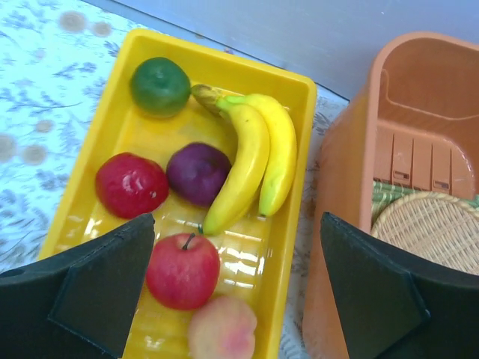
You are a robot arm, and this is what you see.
From the viewpoint of this photo, the peach seen at x=221, y=327 is 27 centimetres away.
The distance between the lens and the red fruit seen at x=130, y=181 is 30 centimetres.
The physical width of the red fruit seen at x=130, y=181 comes out to 7 centimetres.
distance from the red fruit seen at x=130, y=181 to the peach seen at x=221, y=327 is roughly 17 centimetres
